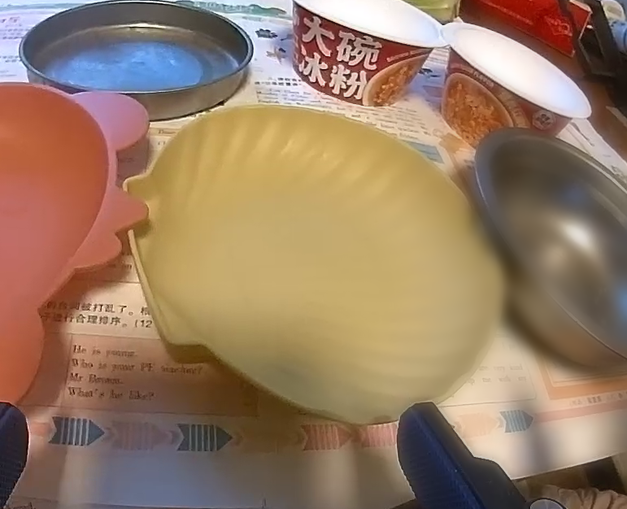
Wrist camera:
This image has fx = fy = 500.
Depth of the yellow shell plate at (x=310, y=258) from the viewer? 0.202 m
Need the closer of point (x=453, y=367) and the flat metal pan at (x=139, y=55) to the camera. point (x=453, y=367)
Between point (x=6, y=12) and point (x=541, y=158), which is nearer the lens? point (x=541, y=158)
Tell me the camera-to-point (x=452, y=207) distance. 0.214 m
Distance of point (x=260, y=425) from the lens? 0.155 m
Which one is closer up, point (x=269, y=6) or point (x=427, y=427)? point (x=427, y=427)
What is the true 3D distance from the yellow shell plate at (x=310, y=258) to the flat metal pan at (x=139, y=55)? 0.186 m
